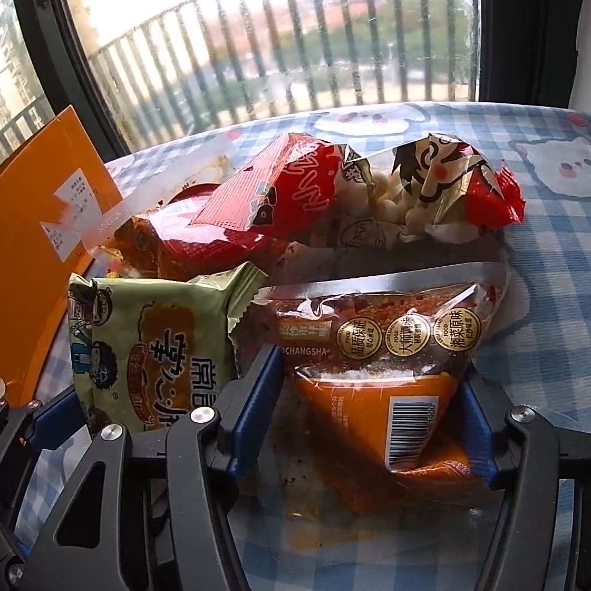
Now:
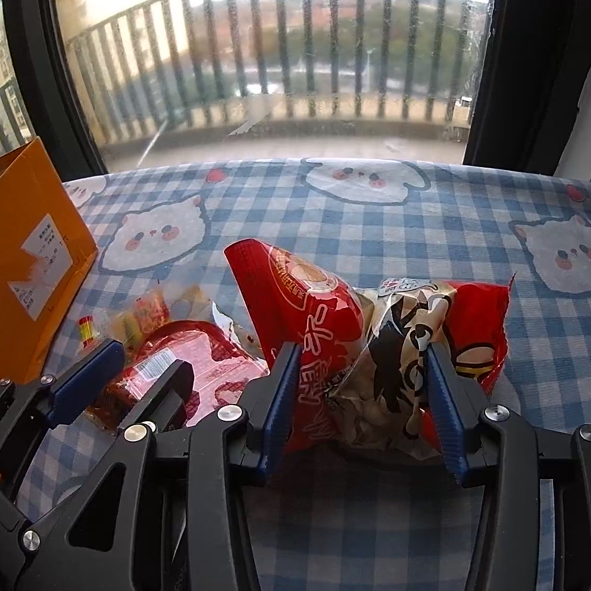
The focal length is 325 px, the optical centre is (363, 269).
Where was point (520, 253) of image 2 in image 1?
[520, 164]
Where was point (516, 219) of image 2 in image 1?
[516, 139]
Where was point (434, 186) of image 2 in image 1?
[434, 119]
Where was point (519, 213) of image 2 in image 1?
[519, 135]
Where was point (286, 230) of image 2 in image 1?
hidden
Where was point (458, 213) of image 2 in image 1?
[457, 136]
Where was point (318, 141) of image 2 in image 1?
hidden
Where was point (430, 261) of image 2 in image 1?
hidden
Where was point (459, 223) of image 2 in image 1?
hidden
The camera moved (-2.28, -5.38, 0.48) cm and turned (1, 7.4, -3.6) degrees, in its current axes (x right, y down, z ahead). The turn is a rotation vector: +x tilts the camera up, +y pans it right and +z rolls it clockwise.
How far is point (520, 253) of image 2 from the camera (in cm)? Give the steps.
Same point in image 1: (520, 164)
Lens distortion: too large to triangulate
Estimated depth ≈ 21.3 cm
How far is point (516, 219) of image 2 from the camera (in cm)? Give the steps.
Same point in image 1: (516, 139)
Lens distortion: too large to triangulate
Estimated depth ≈ 23.7 cm
